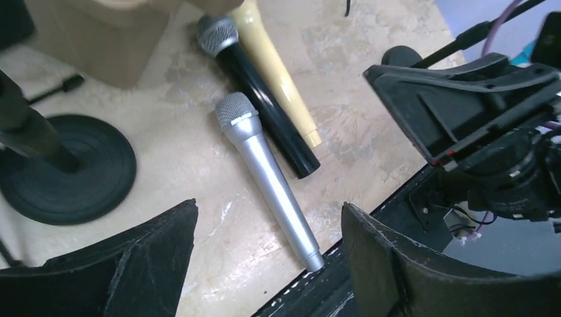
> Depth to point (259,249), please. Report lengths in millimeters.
344
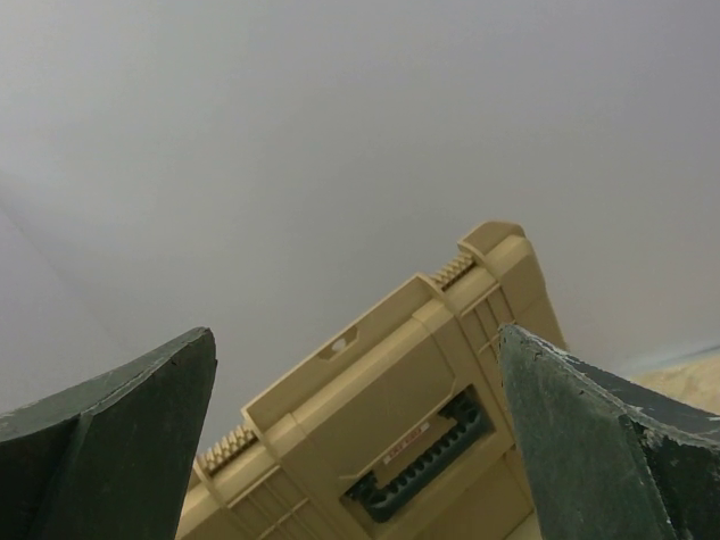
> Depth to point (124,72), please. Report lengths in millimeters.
745
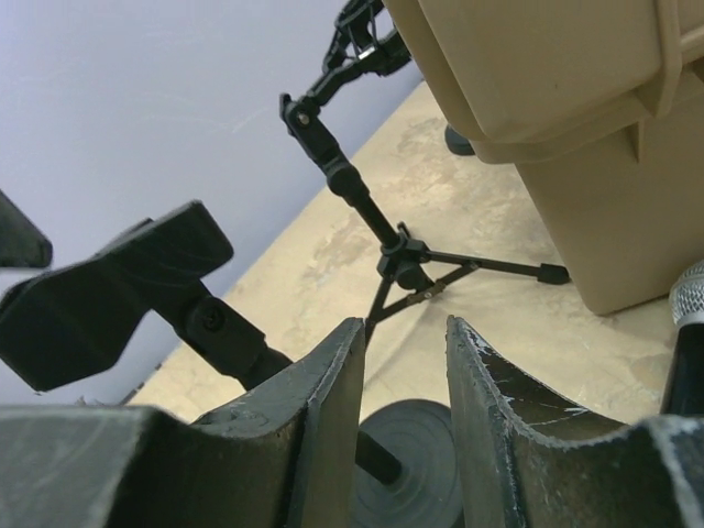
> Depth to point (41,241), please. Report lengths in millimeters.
212
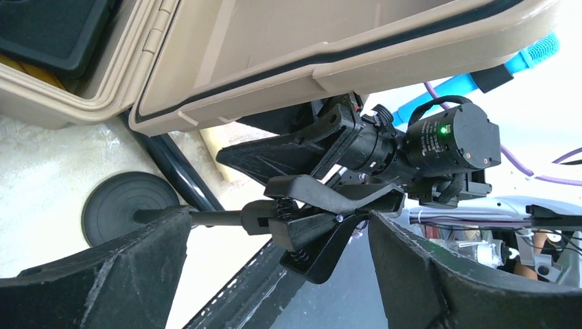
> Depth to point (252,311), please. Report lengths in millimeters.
466
